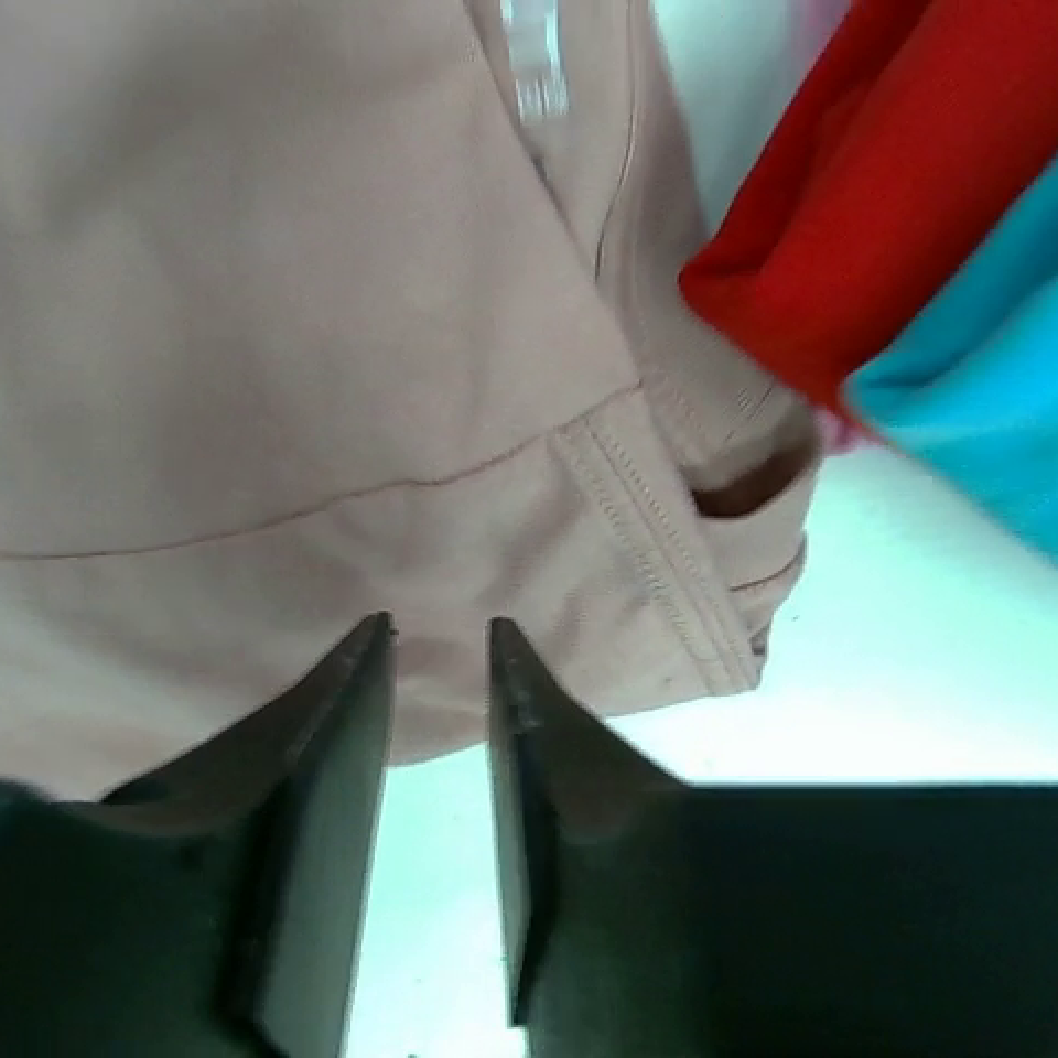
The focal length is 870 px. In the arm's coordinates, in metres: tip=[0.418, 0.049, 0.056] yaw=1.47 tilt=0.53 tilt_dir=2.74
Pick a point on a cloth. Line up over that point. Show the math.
Cloth: at (937, 104)
Going straight down, the gripper lands at: (418, 563)
Offset right in the picture ≈ 0.065 m
Offset up in the picture ≈ 0.083 m
Picture right, in the arm's axes = (cos(yaw), sin(yaw)) = (cos(1.47), sin(1.47)) = (0.101, 0.995)
Picture up, in the arm's axes = (-sin(yaw), cos(yaw)) = (-0.995, 0.101)
Move = offset right · picture right + offset up · picture up = 0.065 · (0.101, 0.995) + 0.083 · (-0.995, 0.101) = (-0.076, 0.073) m
Goal = tip + move = (0.418, 0.049) + (-0.076, 0.073) = (0.342, 0.122) m
Distance to move = √((-0.076)² + 0.073²) = 0.105 m
Lined up before moving (within 0.02 m)? 0.105 ≥ 0.02, so no
